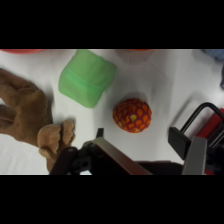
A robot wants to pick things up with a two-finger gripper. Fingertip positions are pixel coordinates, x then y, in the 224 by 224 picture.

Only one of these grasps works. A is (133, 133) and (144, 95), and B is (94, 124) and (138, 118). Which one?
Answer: A

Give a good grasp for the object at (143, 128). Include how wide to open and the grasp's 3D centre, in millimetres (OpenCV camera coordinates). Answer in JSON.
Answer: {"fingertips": [[110, 122], [153, 105]], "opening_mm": 90, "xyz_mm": [38, 2, 242]}

